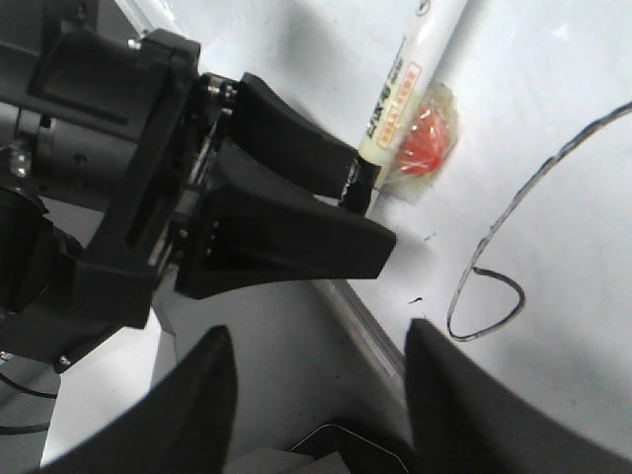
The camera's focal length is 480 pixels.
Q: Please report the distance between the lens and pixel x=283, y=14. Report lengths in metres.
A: Around 0.275 m.
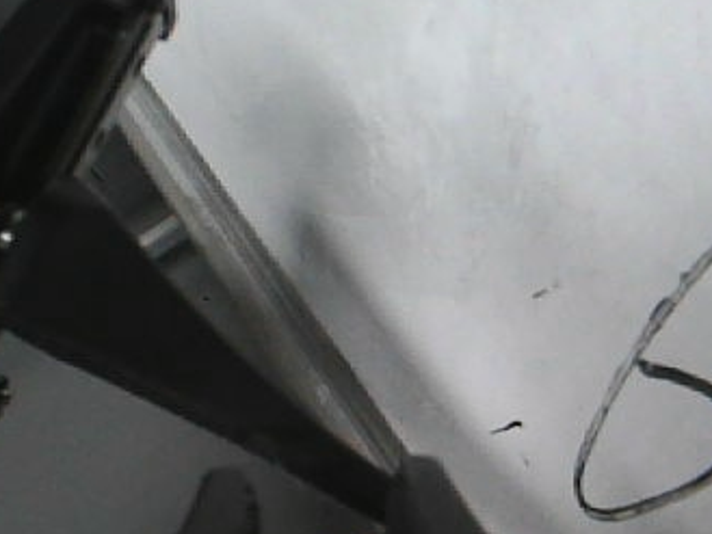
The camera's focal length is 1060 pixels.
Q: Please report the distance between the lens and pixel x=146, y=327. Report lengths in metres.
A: Around 0.155 m.
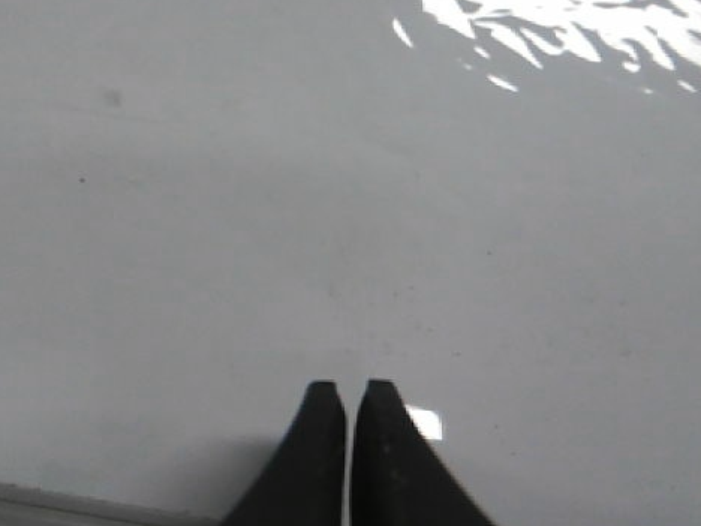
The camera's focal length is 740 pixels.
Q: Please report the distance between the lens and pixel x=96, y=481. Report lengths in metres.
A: Around 0.143 m.
